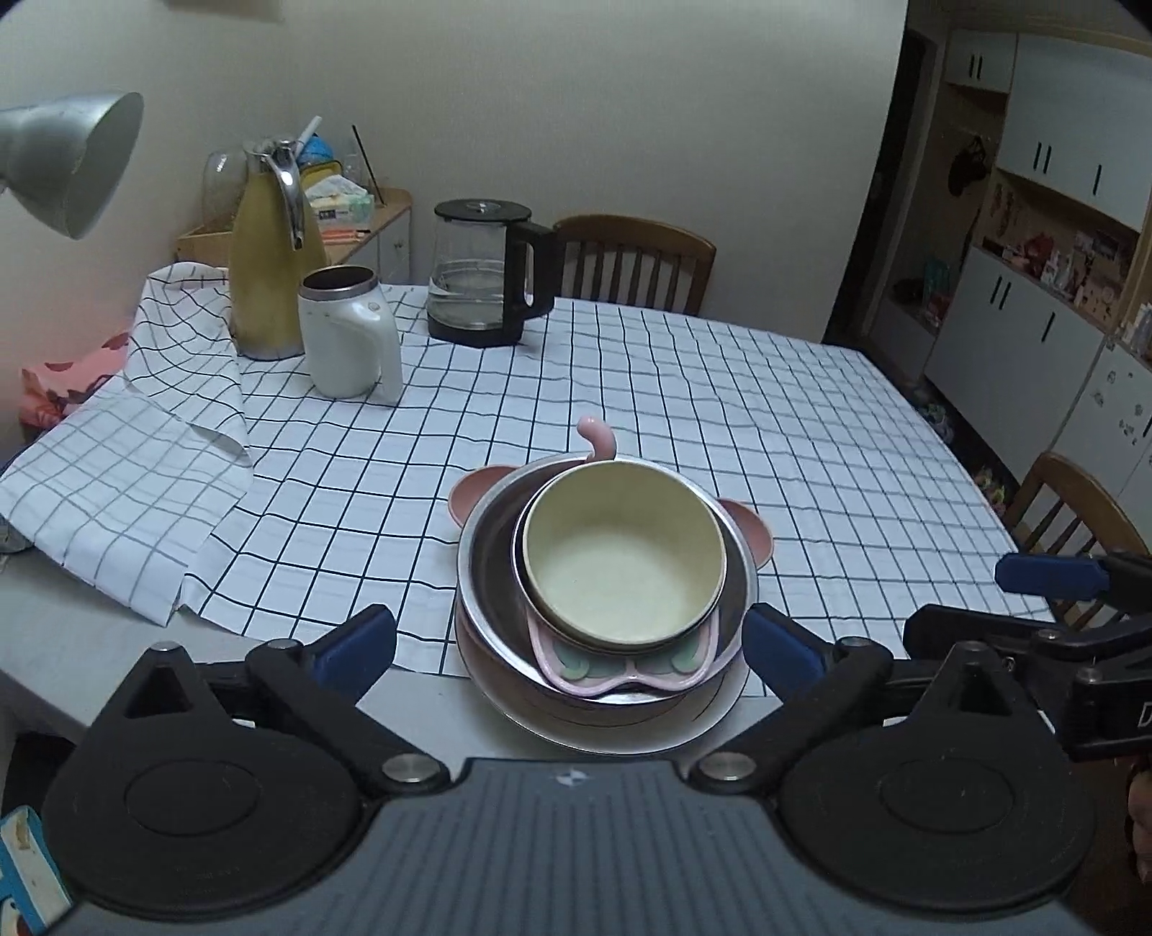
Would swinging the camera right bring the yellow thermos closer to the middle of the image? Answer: no
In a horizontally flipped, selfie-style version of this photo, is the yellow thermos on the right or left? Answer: right
